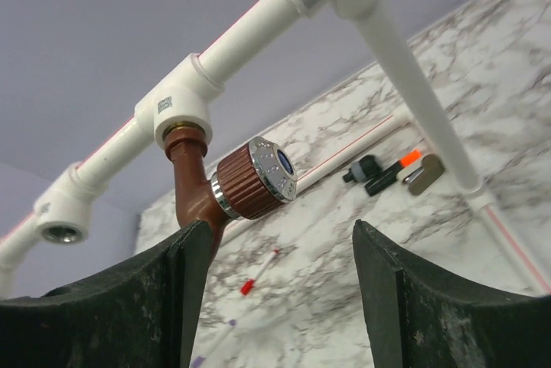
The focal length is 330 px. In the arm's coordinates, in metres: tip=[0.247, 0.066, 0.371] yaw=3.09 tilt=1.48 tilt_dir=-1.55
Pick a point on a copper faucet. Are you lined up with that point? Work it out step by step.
Copper faucet: pixel (249, 188)
Where the gripper would land if lowered vertically: (479, 335)
Error right in the image ≈ -0.010 m
Error up in the image ≈ 0.020 m
Image right, in the arm's axes = (cos(yaw), sin(yaw)) = (cos(3.09), sin(3.09)) = (-0.999, 0.052)
Image up, in the arm's axes = (-sin(yaw), cos(yaw)) = (-0.052, -0.999)
Move = error right * image right + error up * image up = -0.010 * (-0.999, 0.052) + 0.020 * (-0.052, -0.999) = (0.009, -0.021) m
New position = tip + move = (0.247, 0.066) + (0.009, -0.021) = (0.256, 0.045) m
Distance to move = sqrt(0.009^2 + (-0.021)^2) = 0.023 m
Lined up (within 0.02 m)? 0.023 >= 0.02, so no
